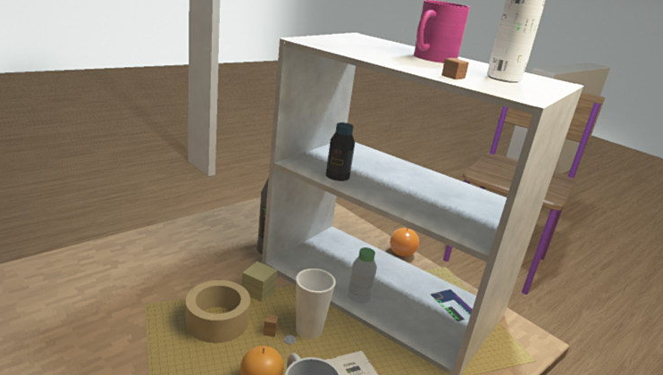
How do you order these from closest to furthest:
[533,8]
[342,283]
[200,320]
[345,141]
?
[533,8] < [200,320] < [345,141] < [342,283]

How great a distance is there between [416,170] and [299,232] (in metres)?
0.291

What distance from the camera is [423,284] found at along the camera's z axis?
1.031m

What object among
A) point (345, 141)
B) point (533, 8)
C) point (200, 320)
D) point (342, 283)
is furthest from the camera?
point (342, 283)

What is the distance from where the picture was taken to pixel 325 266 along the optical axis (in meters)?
1.045

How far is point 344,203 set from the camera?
2850 mm

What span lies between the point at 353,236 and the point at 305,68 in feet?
1.477

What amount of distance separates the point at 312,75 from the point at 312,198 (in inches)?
10.97

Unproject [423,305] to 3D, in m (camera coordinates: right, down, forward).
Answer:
(0.177, 0.229, 0.966)

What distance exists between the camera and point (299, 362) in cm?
70.3

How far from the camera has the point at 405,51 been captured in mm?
889

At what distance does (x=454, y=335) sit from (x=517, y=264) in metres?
0.171

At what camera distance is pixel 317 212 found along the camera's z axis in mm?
1124

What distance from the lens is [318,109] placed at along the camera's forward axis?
3.239ft

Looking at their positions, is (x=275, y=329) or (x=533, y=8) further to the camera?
(x=275, y=329)

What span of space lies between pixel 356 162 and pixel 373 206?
18.7cm

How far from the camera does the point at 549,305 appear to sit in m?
2.196

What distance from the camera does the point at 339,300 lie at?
3.110ft

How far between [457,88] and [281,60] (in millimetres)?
320

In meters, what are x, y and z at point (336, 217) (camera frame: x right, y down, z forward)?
(0.012, 0.076, 1.269)

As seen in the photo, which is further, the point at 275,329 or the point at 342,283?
the point at 342,283

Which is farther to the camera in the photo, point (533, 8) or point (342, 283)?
point (342, 283)

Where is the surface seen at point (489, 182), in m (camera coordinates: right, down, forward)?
(0.688, -0.021, 2.181)
